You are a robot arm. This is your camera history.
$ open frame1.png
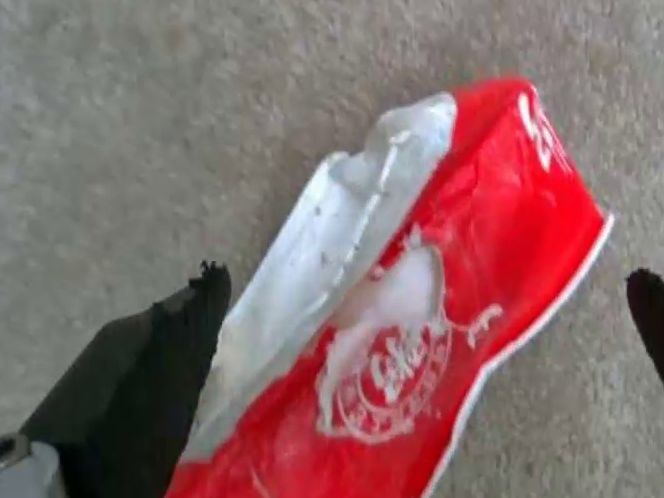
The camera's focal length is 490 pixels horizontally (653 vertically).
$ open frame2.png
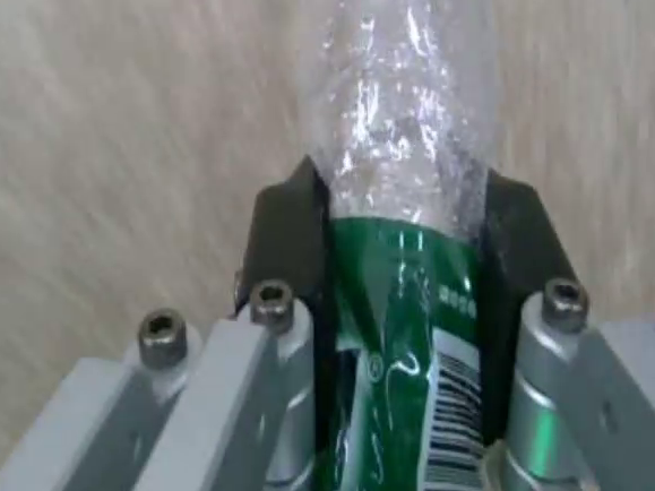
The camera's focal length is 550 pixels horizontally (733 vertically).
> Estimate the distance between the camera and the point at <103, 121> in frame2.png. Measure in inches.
Depth: 8.4 inches.
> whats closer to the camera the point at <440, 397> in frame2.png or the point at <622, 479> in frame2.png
The point at <622, 479> in frame2.png is nearer.
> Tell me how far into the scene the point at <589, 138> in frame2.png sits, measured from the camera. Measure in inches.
I'd say 8.9 inches.
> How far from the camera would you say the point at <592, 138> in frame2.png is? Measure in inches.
The point at <592, 138> in frame2.png sits about 8.9 inches away.
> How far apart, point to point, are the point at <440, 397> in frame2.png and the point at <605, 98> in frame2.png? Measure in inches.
My estimate is 7.0 inches.
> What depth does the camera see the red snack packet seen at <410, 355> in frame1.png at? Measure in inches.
The camera is 5.7 inches from the red snack packet seen at <410, 355> in frame1.png.
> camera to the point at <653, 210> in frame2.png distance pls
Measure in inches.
It's roughly 8.8 inches from the lens.
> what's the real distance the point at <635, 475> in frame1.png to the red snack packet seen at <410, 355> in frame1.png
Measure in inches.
My estimate is 4.4 inches.
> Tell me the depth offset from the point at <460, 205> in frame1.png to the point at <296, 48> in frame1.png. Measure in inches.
Around 1.7 inches, I think.
